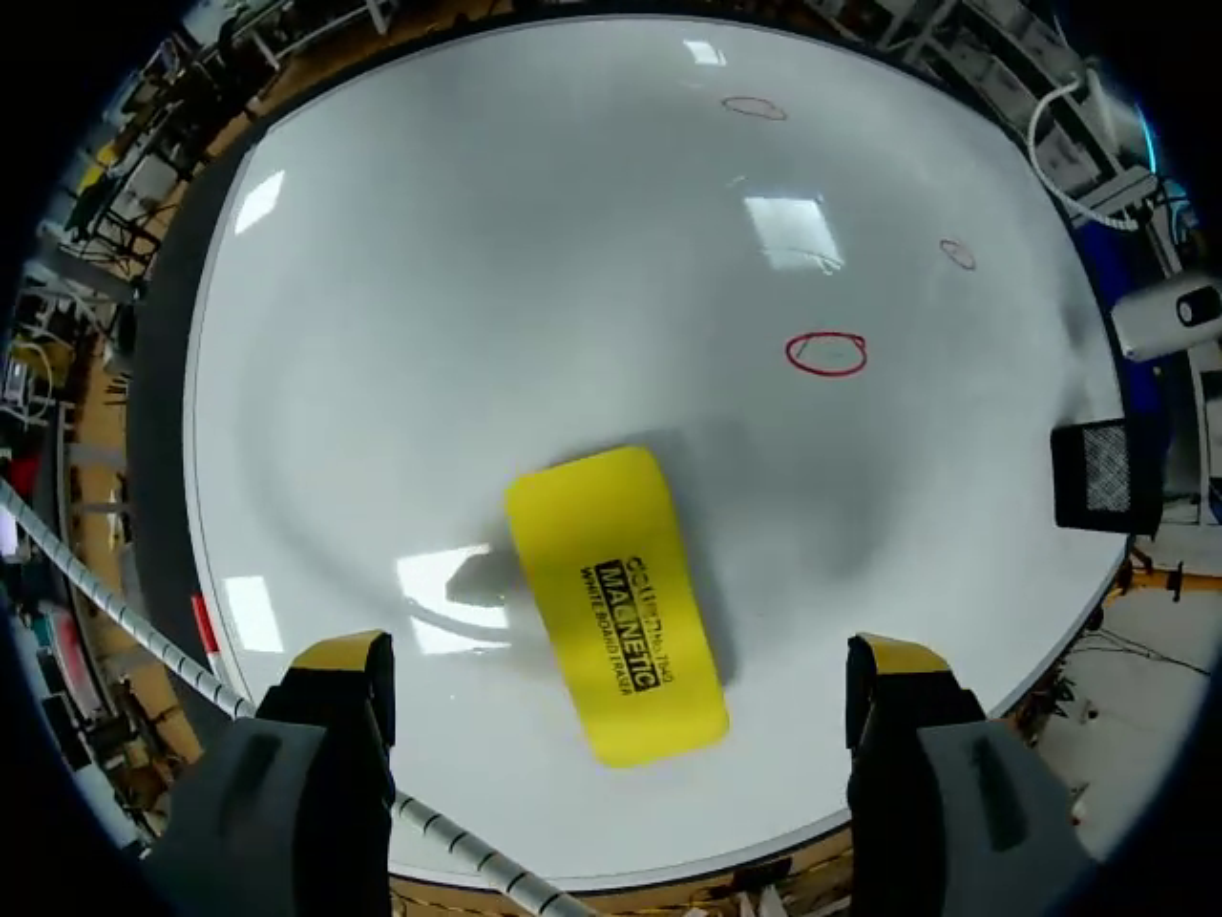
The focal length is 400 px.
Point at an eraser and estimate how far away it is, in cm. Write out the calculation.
Position in the image: (615, 602)
Edges: (547, 628), (693, 589)
Span in the image = √((693 - 547)² + (628 - 589)²) = 151 px
Real span ≈ 4.6 cm
Distance from the camera = focal length · real span / span in the image = 400 · 4.6 / 151 = 12.2 cm
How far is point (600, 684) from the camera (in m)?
0.115
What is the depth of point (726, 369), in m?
0.150
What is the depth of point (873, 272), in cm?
15.6
